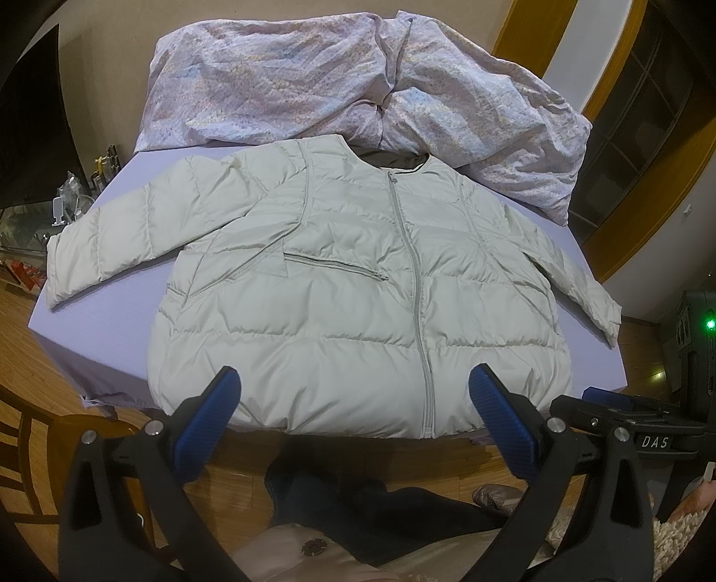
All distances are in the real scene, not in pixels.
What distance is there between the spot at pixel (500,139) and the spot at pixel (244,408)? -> The Euclidean distance from the spot at pixel (500,139) to the spot at pixel (244,408) measures 68.6 cm.
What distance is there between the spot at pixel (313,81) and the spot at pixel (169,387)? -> The Euclidean distance from the spot at pixel (313,81) to the spot at pixel (169,387) measures 58.0 cm.
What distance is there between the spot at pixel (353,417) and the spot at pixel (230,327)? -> The Euclidean distance from the spot at pixel (353,417) to the spot at pixel (230,327) measures 14.0 cm.
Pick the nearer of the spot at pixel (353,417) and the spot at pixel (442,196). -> Depth-wise, of the spot at pixel (353,417) and the spot at pixel (442,196), the nearer is the spot at pixel (353,417).
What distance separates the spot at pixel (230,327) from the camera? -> The scene depth at the spot at pixel (230,327) is 24.0 cm.
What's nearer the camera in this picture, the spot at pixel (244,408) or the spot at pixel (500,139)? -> Between the spot at pixel (244,408) and the spot at pixel (500,139), the one that comes first in depth is the spot at pixel (244,408).
